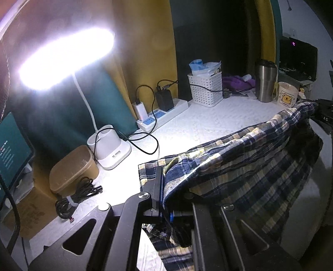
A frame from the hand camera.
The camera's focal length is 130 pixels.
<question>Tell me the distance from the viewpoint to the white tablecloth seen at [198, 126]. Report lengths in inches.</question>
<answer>14.7 in.</answer>
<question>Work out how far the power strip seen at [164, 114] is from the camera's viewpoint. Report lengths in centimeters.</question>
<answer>41.7 cm.</answer>
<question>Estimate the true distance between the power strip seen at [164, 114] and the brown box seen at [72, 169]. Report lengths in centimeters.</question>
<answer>32.3 cm.</answer>
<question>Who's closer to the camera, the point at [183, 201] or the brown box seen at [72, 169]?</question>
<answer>The point at [183, 201].</answer>
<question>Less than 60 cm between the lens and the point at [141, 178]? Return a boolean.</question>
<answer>True</answer>
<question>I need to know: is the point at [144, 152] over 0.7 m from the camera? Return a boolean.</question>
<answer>False</answer>
